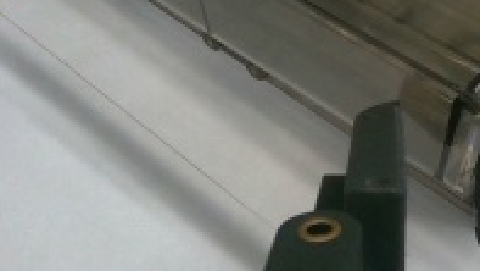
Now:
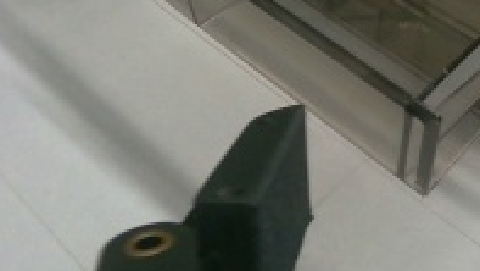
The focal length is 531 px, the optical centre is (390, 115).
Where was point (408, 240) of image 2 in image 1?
out of view
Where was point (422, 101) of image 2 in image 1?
moved
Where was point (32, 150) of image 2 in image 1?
out of view
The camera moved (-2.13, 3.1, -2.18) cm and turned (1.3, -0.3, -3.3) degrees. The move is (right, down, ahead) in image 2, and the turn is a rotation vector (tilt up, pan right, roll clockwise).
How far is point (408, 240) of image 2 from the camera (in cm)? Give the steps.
Match in image 1: out of view, so can't triangulate
Depth by eye ≈ 18.1 cm
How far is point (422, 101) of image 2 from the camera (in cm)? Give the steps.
Match in image 1: it moved, so can't triangulate
Depth by eye ≈ 9.8 cm
